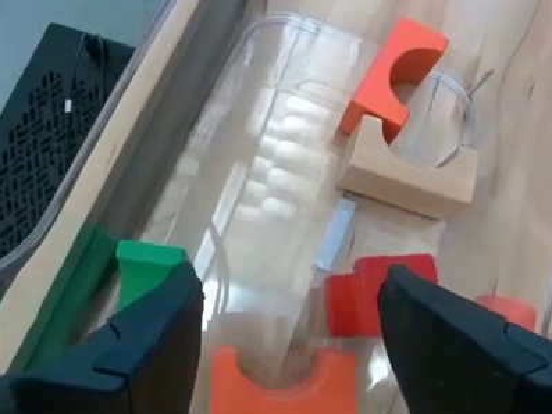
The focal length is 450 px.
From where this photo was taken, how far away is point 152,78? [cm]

23.3 centimeters

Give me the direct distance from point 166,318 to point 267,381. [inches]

6.0 inches

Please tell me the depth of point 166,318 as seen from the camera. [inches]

2.9 inches

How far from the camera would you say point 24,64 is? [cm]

118.6 centimeters

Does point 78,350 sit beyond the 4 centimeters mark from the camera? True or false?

true

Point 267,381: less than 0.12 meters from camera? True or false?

false

